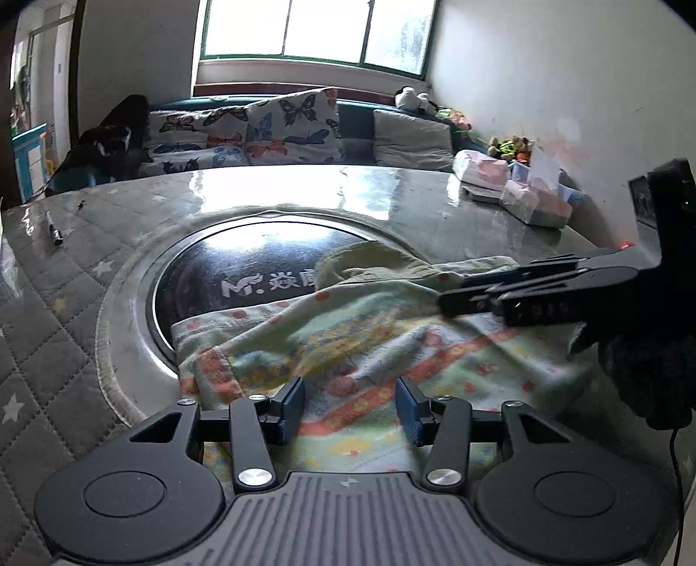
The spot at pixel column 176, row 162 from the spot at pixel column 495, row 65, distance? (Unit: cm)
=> Approx. 234.0cm.
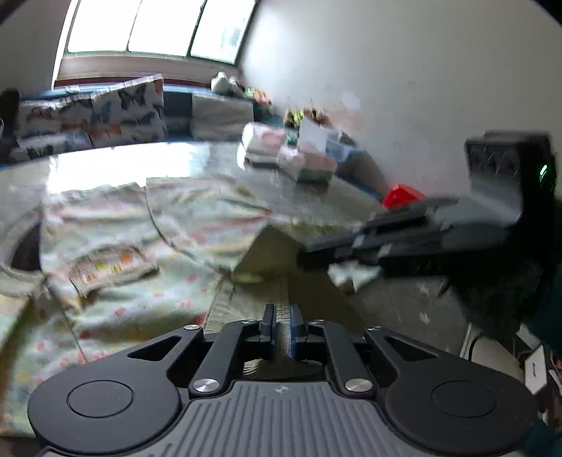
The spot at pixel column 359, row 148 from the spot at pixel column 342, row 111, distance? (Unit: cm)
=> Approx. 38.4cm.
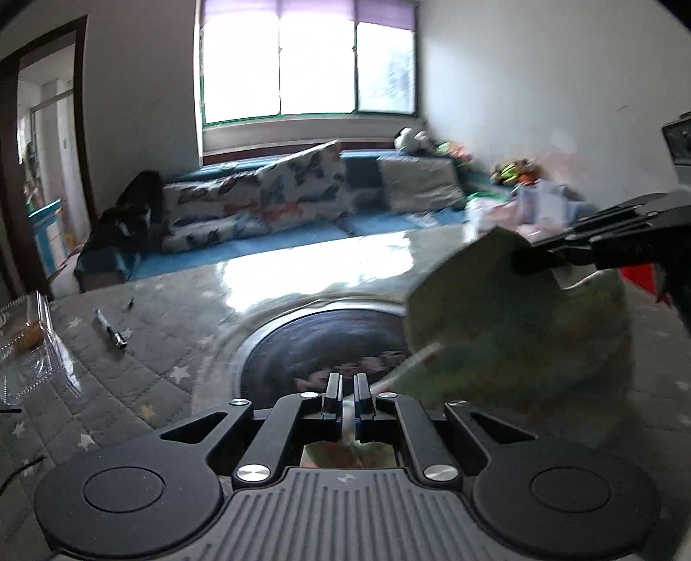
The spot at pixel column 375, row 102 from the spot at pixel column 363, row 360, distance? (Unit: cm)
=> Approx. 306.4cm.
